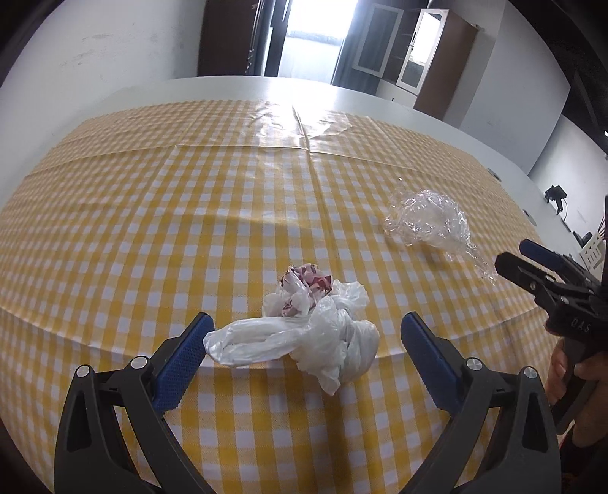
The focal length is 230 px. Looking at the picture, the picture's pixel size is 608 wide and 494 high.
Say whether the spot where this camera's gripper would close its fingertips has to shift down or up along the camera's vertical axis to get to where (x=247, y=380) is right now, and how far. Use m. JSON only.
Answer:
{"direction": "down", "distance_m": 0.043}

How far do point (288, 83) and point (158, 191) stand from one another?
67.3 centimetres

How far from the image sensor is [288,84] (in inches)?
24.31

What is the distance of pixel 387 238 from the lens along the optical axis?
0.227 meters

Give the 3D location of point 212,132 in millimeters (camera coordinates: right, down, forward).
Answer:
(-146, -185, 309)

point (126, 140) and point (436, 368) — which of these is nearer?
point (436, 368)

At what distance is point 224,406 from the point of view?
10.9cm

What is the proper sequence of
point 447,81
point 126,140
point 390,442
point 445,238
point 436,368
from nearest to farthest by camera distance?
point 436,368 → point 390,442 → point 445,238 → point 126,140 → point 447,81

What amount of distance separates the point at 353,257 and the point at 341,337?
10.4 cm

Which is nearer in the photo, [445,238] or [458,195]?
[445,238]

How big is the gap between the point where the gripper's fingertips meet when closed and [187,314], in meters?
0.081

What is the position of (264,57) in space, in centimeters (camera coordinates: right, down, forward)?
(-53.4, -244.1, 214.5)

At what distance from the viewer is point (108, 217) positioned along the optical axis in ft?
0.566

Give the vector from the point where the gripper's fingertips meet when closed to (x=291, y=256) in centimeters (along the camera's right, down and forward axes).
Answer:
(-1.2, -3.1, 5.8)

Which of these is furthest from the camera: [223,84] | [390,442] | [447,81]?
[447,81]

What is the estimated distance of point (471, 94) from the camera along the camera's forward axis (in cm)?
141.0

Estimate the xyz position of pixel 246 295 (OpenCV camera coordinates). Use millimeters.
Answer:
(-43, 30, 160)

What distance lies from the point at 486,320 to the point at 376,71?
124.54 inches

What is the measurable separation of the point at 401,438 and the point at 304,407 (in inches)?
2.85

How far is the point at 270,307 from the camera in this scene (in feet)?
0.395

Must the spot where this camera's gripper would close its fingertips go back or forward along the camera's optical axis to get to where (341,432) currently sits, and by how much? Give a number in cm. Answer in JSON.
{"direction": "back", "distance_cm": 2.0}

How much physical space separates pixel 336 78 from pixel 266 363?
330.3 centimetres

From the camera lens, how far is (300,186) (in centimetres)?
25.3

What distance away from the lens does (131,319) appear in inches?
4.94

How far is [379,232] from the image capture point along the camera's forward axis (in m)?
0.230

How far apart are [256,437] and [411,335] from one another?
10.3 centimetres
